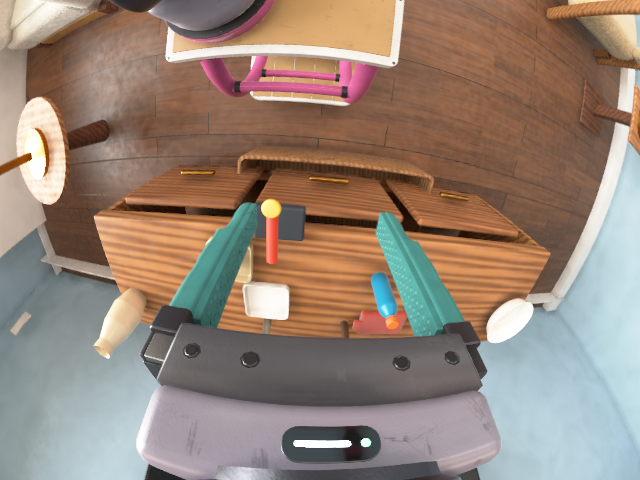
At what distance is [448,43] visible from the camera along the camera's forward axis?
99.3 cm

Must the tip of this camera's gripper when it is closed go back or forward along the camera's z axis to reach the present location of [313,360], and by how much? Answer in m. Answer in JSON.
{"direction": "back", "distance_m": 0.112}

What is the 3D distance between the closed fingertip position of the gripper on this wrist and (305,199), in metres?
0.70

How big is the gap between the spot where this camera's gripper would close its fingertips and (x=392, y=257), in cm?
5.8

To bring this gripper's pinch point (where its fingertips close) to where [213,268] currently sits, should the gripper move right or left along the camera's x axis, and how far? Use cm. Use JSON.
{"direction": "left", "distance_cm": 4.3}

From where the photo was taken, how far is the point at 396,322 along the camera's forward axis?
0.62 m

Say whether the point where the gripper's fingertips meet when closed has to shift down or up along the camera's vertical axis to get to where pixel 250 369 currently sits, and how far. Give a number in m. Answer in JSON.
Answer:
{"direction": "down", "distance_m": 0.044}

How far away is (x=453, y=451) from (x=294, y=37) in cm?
43.5

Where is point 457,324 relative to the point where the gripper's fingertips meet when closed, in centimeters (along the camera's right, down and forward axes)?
(5.1, 4.5, -8.9)

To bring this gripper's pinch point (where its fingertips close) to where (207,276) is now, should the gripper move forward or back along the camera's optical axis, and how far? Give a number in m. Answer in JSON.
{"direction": "back", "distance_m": 0.075}

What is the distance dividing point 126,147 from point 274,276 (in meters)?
1.42

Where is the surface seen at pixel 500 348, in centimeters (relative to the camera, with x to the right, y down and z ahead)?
(156.3, 94.0, 166.7)

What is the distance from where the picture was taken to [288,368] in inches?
2.09

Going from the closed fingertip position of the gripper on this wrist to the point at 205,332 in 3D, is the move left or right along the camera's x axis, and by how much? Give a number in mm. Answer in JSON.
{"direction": "left", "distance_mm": 29}

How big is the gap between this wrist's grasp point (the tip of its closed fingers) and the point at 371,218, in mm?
680

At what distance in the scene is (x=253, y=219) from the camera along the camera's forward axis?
0.501 ft

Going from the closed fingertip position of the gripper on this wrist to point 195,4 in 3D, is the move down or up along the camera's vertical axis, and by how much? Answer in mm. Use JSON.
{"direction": "up", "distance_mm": 267}

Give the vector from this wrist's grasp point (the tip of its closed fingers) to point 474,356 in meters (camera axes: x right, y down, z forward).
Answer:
(0.053, 0.053, -0.100)

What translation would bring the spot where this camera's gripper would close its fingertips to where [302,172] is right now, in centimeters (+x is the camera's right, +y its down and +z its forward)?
(-8.0, -29.9, 98.1)

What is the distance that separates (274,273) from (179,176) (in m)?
0.65
